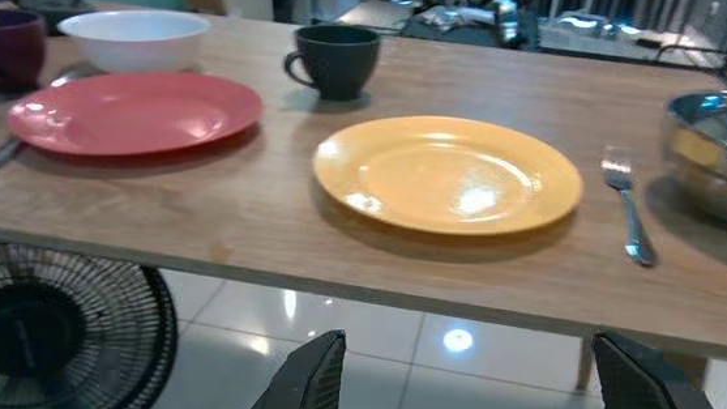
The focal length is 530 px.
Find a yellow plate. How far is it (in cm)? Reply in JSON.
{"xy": [431, 174], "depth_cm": 42.8}
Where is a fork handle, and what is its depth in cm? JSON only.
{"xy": [640, 250], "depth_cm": 35.5}
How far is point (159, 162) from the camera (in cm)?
42.3
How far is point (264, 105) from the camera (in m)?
0.54
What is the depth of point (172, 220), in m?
0.36
